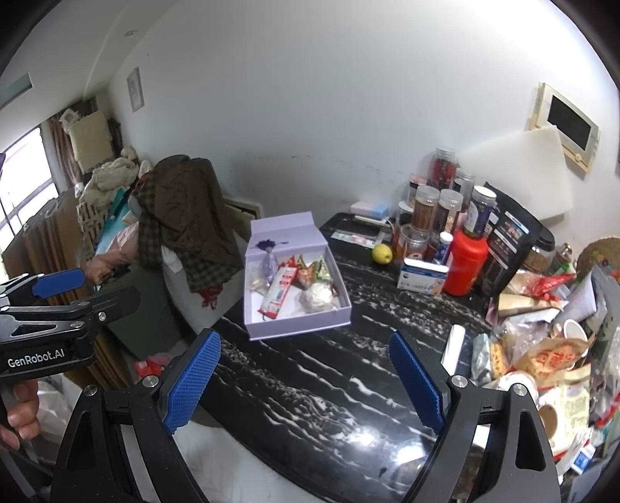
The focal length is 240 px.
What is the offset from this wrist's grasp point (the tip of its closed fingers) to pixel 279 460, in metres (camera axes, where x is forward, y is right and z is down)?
(0.166, -0.044, 0.288)

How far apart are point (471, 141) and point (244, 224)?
110.8 centimetres

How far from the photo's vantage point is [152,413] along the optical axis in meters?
0.056

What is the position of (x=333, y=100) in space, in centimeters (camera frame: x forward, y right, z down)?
(63.0, 8.6, -52.6)

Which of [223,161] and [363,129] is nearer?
[363,129]

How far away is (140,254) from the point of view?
0.854 m

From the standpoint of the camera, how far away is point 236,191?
3.908 ft

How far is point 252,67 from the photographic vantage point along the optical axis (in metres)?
0.681

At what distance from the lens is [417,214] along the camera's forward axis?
0.524 metres

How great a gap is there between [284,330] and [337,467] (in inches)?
11.59

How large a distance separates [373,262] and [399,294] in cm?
13.2

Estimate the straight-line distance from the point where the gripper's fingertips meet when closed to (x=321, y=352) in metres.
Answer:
0.357

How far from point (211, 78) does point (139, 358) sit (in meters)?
1.511

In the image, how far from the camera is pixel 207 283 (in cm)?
98.7

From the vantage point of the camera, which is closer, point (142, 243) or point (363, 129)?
point (363, 129)

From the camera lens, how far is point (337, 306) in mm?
538

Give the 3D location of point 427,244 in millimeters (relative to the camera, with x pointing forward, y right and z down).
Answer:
(549, 309, -51)

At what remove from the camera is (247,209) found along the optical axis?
1.202 meters

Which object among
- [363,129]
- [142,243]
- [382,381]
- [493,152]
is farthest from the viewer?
[142,243]

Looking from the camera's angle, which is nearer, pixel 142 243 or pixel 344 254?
pixel 344 254

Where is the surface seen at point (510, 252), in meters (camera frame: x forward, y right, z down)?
(0.388, 0.457, -0.026)

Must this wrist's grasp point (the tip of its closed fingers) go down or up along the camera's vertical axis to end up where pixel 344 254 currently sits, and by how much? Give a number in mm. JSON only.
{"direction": "up", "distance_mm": 65}

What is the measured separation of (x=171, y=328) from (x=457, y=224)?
1402mm

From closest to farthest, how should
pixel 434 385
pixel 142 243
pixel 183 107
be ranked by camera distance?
pixel 434 385 → pixel 142 243 → pixel 183 107

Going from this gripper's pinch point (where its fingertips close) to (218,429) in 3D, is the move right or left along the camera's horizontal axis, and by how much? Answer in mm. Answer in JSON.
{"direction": "left", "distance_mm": 161}

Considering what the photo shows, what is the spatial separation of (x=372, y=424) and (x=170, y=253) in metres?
0.981

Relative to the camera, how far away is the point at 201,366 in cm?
9.2
